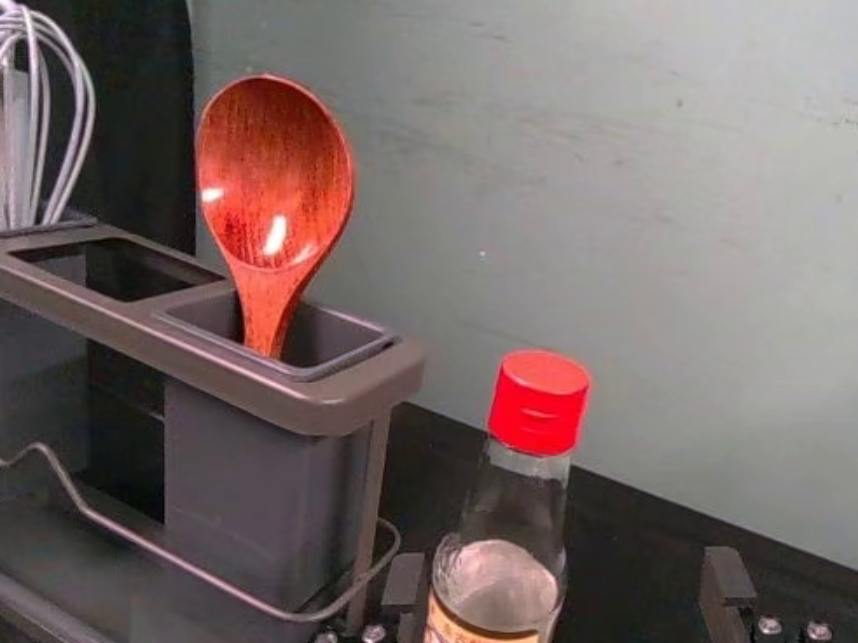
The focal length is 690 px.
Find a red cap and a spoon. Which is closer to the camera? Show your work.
Red cap: at (540, 397), depth ≈ 20.5 cm
Spoon: at (271, 147), depth ≈ 24.4 cm
Compare the depths: 20.5 < 24.4
Closer to the camera: red cap
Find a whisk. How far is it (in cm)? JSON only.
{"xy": [4, 95], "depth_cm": 25.8}
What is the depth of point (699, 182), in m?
0.691
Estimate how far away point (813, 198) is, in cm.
65.6
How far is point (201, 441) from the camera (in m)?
0.223
